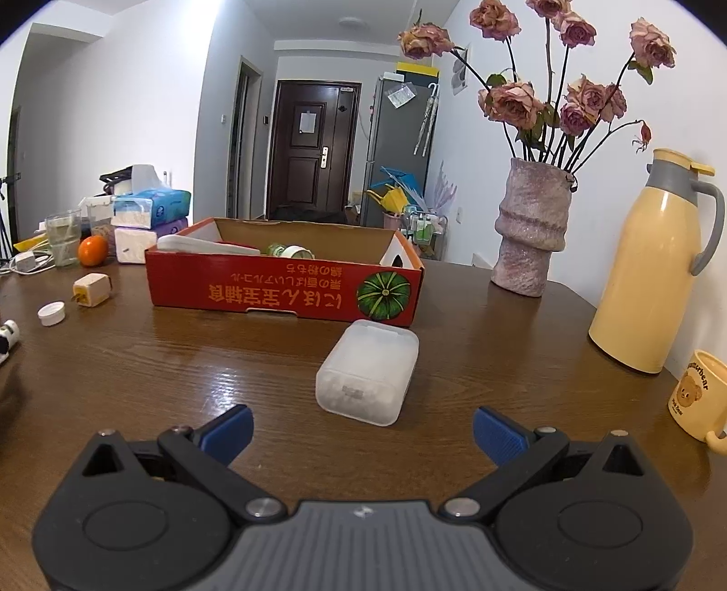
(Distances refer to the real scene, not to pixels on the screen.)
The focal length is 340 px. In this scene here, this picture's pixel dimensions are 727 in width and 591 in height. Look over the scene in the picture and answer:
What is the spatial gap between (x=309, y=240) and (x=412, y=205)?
1955 millimetres

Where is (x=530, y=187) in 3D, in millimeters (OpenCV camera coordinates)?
(277, -235, 484)

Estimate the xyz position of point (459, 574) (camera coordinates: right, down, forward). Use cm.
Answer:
(1.4, 3.7, 3.9)

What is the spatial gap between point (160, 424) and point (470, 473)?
22.1 cm

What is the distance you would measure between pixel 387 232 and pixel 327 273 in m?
0.24

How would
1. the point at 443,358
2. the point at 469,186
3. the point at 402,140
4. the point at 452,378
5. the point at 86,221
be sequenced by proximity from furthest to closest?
the point at 402,140, the point at 469,186, the point at 86,221, the point at 443,358, the point at 452,378

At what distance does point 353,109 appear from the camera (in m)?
3.96

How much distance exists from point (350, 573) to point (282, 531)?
14mm

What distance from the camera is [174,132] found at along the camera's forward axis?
2143 millimetres

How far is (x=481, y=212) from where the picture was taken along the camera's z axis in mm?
1494

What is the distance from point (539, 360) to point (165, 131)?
10.157ft

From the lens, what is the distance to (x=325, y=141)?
4176 millimetres

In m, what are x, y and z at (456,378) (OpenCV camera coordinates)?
(0.086, 0.047, 0.310)

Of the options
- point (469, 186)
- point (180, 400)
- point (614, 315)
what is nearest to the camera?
point (180, 400)

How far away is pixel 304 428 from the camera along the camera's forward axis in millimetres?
230

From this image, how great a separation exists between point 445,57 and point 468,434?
10.472 ft

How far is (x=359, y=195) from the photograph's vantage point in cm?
439.4

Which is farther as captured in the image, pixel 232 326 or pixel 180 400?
pixel 232 326

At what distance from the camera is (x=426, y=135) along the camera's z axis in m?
2.66

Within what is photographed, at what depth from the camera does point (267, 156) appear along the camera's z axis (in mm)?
4177

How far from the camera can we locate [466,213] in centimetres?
172.0

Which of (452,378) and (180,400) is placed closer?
(180,400)

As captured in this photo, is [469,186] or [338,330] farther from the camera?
[469,186]
